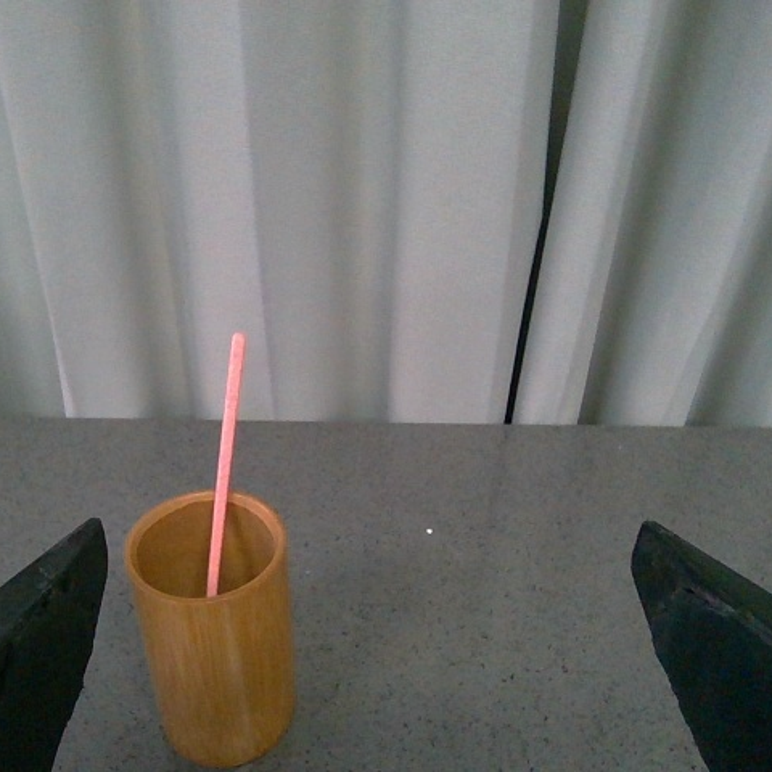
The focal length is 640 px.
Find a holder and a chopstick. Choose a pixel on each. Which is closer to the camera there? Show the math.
Holder: at (211, 660), depth ≈ 30.2 cm
Chopstick: at (221, 468), depth ≈ 34.5 cm
Compare the depths: 30.2 < 34.5
Closer to the camera: holder
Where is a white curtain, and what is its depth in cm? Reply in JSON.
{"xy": [353, 193], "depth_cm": 56.7}
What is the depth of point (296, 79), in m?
0.500
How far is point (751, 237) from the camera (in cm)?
56.1
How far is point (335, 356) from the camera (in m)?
0.640
